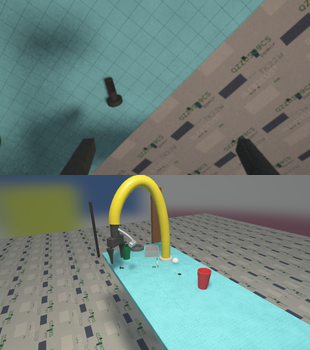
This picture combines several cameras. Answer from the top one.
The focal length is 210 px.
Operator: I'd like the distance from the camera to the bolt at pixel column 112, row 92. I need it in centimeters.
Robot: 19.8 cm
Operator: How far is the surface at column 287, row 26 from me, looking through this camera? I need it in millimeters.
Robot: 985 mm
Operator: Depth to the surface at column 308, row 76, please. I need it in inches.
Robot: 44.0 in
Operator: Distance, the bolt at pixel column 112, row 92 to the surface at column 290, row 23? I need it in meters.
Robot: 1.066 m
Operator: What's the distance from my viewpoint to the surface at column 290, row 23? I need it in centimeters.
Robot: 97.9 cm
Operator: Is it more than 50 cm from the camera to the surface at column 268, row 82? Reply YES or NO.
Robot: YES
